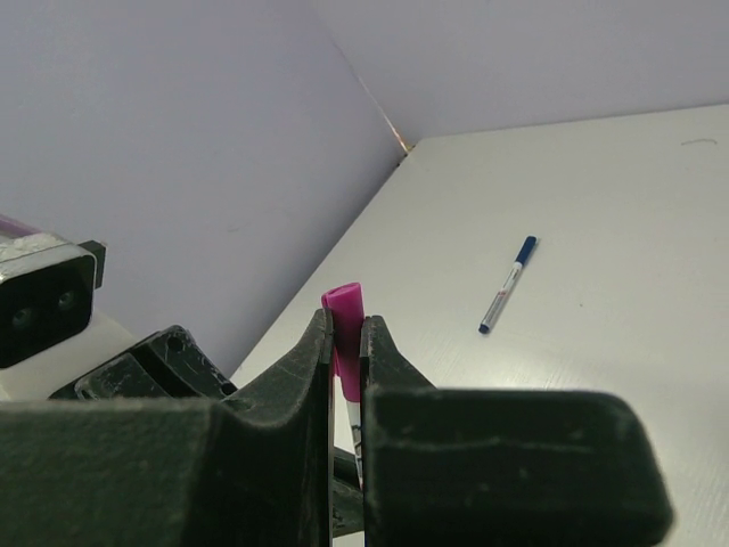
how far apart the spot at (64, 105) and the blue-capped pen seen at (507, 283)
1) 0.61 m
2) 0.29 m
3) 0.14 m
1
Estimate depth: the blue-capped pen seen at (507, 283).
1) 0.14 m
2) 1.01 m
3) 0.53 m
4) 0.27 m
3
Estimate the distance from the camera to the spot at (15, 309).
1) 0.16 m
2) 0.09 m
1
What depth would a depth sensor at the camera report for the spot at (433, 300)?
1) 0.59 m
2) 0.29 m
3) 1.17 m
1
